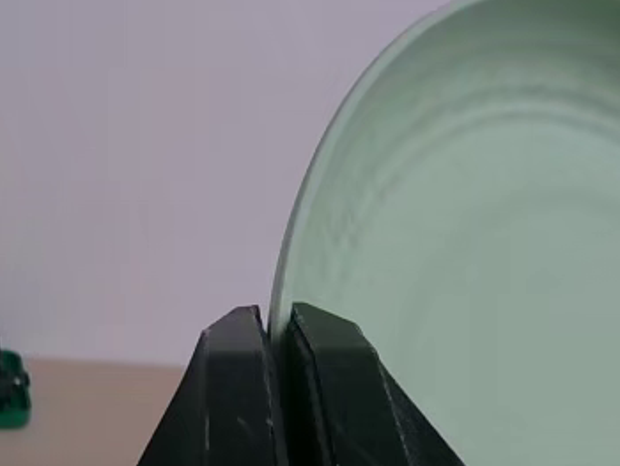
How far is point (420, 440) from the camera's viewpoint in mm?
69

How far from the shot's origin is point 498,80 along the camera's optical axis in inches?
6.03

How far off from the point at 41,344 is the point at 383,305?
1.711 feet

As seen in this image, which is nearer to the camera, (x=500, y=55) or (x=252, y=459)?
(x=252, y=459)

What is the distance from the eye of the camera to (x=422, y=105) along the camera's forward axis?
0.141m

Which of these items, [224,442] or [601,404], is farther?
[601,404]

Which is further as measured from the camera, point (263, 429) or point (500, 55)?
point (500, 55)

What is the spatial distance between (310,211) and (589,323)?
0.235 feet

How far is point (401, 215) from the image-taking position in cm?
13.6

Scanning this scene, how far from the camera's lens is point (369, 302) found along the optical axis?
12.8 centimetres

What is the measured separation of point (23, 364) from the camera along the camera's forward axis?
570 mm

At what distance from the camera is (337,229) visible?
0.125m

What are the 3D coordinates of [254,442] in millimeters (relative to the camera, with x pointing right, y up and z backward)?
(-5, -20, -66)

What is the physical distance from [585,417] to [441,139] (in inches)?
2.44

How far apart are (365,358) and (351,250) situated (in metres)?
0.050

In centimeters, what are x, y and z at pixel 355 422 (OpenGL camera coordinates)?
(0.4, -1.9, -7.0)

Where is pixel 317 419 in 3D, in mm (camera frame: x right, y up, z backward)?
(1, -19, -70)

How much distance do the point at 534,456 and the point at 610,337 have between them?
0.035m

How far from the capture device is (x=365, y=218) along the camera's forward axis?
131 mm

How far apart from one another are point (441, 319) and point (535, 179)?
0.137 ft

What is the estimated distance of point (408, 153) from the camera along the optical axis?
0.139m
